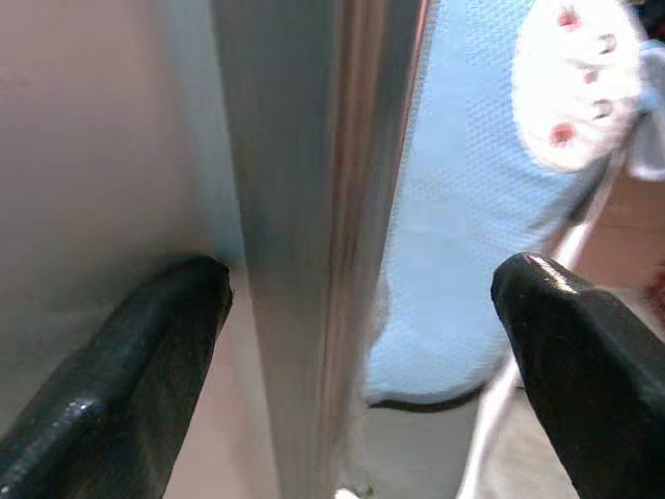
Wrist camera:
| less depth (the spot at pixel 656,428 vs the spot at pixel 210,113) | the spot at pixel 656,428 |
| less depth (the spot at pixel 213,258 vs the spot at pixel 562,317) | the spot at pixel 562,317 |
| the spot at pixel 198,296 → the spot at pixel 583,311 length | 3in |
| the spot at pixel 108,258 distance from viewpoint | 3in |
